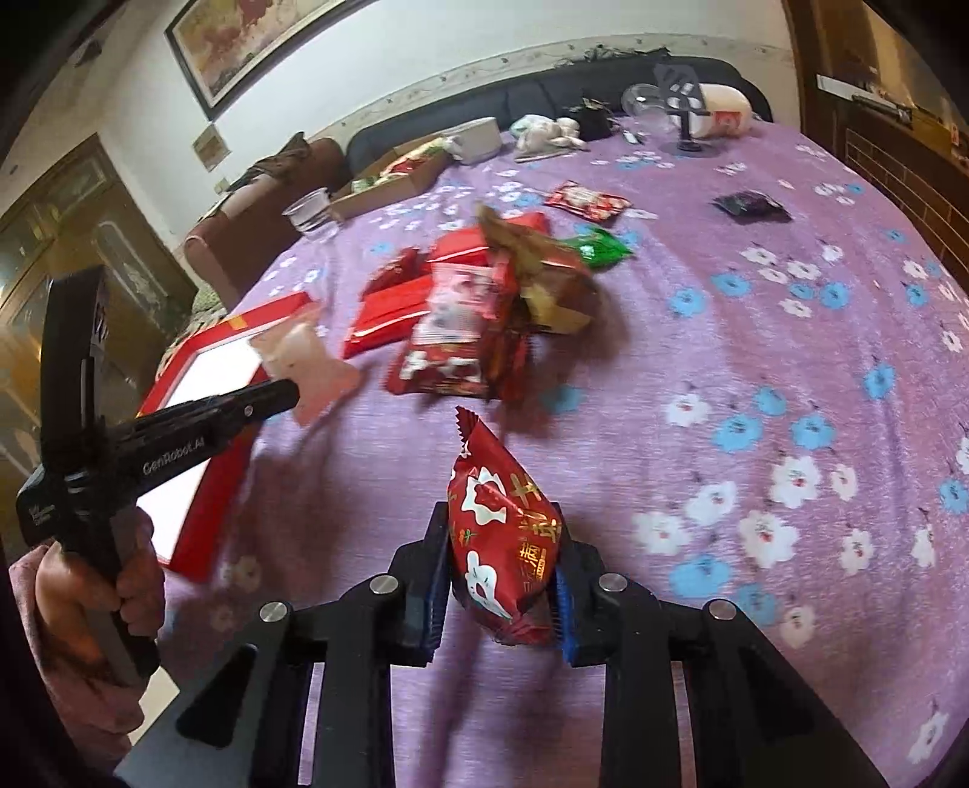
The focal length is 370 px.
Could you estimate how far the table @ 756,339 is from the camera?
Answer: 0.154 m
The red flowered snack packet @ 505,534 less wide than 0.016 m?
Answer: nope
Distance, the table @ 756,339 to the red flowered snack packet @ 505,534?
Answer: 0.163 m
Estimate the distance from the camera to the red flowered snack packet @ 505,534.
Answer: 0.089 m
